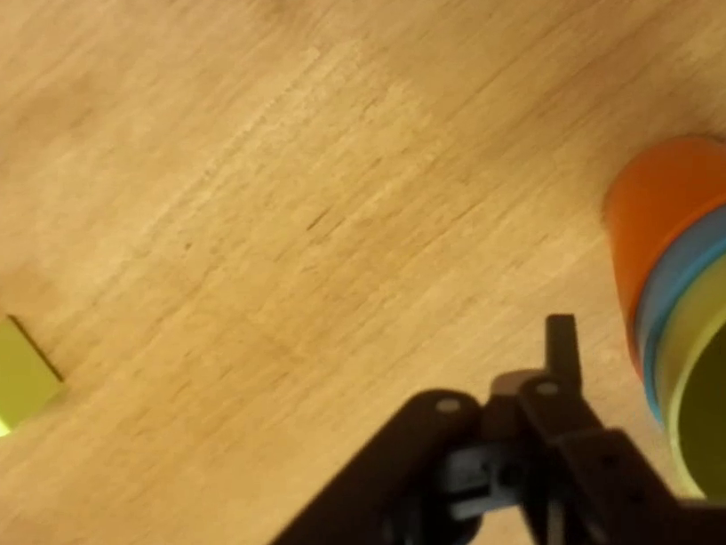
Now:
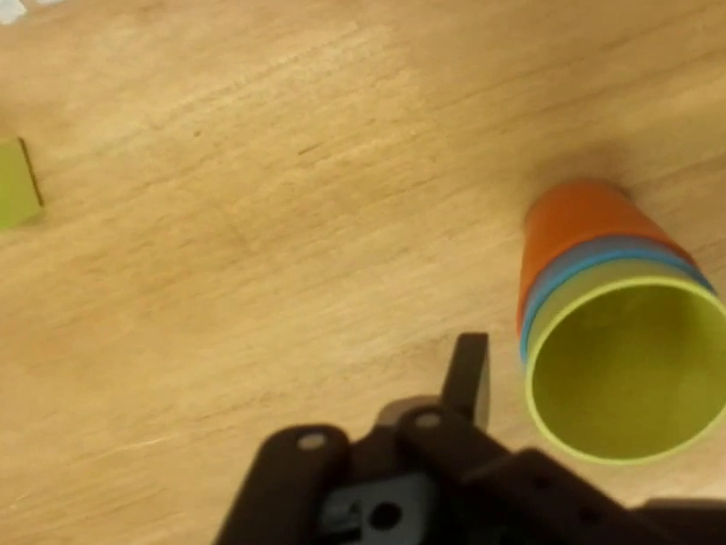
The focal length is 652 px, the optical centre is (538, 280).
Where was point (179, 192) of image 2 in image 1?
[196, 318]
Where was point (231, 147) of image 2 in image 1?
[231, 247]
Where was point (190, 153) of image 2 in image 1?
[190, 270]
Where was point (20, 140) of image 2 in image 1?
[10, 316]
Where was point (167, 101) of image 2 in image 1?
[142, 220]
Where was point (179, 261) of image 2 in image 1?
[227, 393]
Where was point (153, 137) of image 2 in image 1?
[144, 266]
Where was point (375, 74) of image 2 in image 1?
[360, 101]
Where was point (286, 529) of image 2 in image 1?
on the gripper
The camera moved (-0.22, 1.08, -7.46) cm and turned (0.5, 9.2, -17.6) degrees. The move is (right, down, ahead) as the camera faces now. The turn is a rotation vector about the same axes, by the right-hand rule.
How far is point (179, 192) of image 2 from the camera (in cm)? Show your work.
Match in image 1: (196, 318)
Lens distortion: small
With the camera's turn undone = (196, 318) rotated by (-0.5, -9.2, 17.6) degrees = (55, 194)
Parallax in x = 55 - 179 = -124 px
Pixels from centre = 55 - 538 = -483 px
Depth = (focal length * move right - pixels from centre * move ahead) / parallax = (652 * (-0.22) - (-483) * (-7.46)) / (-124) = (-143.44 - 3603.18) / (-124) = -3746.62 / (-124) = 30.2 cm
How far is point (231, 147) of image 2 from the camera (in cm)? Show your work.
Match in image 1: (231, 247)
Lens distortion: small
With the camera's turn undone = (231, 247) rotated by (-0.5, -9.2, 17.6) degrees = (120, 133)
Parallax in x = 120 - 231 = -111 px
Pixels from centre = 120 - 538 = -418 px
Depth = (focal length * move right - pixels from centre * move ahead) / parallax = (652 * (-0.22) - (-418) * (-7.46)) / (-111) = (-143.44 - 3118.28) / (-111) = -3261.72 / (-111) = 29.4 cm
